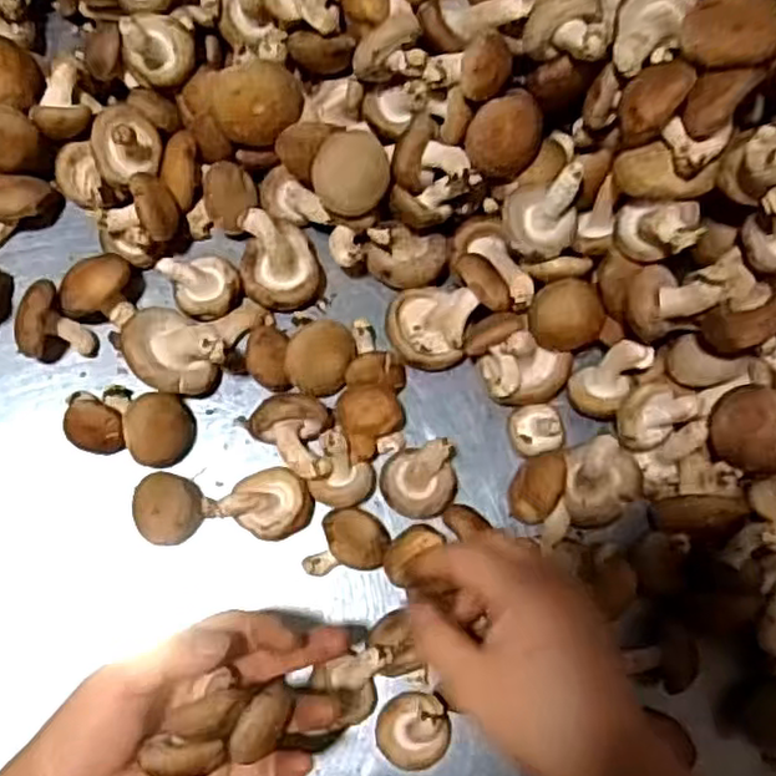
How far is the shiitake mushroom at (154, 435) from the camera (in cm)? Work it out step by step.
Endpoints: (158, 392), (158, 469)
Physical span ≈ 4.4 cm
Span in the image = 469 − 392 = 77 px
Focal length ≈ 810 px
Distance = focal length × physical span / span in the image = 810 × 4.4 / 77 = 46.3 cm
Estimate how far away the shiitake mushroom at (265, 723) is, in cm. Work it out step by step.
Endpoints: (282, 682), (241, 765)
Physical span ≈ 4.2 cm
Span in the image = √((282 − 241)² + (765 − 682)²) = 93 px
Distance = focal length × physical span / span in the image = 810 × 4.2 / 93 = 36.6 cm
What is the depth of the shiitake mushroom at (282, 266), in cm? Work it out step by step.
Endpoints: (283, 219), (283, 312)
Physical span ≈ 5.5 cm
Span in the image = 312 − 219 = 93 px
Distance = focal length × physical span / span in the image = 810 × 5.5 / 93 = 47.9 cm
